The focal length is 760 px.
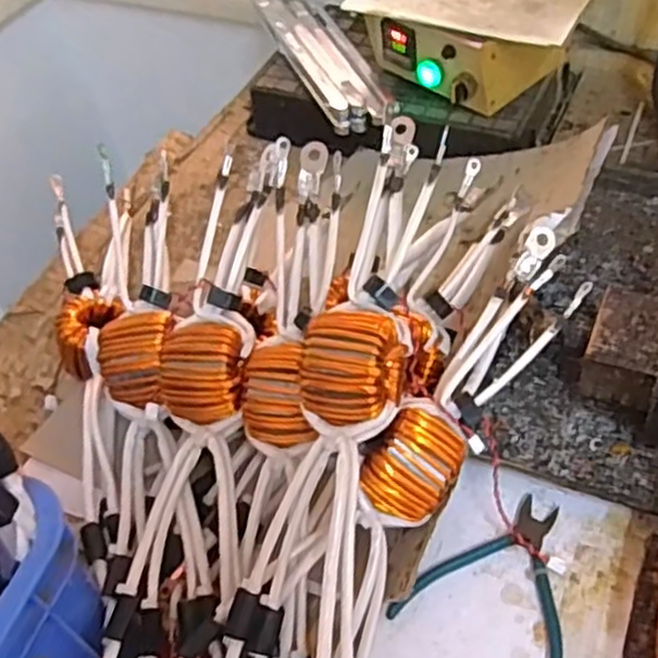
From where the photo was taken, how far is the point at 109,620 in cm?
56.3

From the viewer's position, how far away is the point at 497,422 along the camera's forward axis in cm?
64.3

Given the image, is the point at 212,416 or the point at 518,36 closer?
the point at 212,416

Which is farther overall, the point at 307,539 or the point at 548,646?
the point at 307,539

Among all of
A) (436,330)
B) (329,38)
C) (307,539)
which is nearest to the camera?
(307,539)

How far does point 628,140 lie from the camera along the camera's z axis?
2.971ft

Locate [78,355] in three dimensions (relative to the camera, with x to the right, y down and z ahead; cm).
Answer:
(-23.3, 2.6, 74.6)

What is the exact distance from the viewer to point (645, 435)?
59.2 centimetres

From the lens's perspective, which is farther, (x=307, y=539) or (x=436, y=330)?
(x=436, y=330)

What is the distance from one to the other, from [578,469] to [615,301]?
145mm

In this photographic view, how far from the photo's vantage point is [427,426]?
22.59 inches

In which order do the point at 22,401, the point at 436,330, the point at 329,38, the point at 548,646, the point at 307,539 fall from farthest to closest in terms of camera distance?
the point at 329,38, the point at 22,401, the point at 436,330, the point at 307,539, the point at 548,646

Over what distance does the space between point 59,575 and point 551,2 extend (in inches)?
28.83

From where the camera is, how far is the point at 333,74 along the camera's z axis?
93.1cm

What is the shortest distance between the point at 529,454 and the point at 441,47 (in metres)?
0.48

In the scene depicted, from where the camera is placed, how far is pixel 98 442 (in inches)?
26.86

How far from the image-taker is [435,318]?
655mm

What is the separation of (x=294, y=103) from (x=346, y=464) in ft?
1.90

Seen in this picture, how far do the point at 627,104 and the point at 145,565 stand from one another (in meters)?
0.78

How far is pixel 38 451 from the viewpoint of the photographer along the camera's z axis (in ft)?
2.43

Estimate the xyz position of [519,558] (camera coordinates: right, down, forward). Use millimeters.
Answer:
(146, 176, 564)

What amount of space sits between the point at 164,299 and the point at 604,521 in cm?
41.4

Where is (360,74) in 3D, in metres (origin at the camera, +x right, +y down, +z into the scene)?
(0.040, -0.305, 0.935)
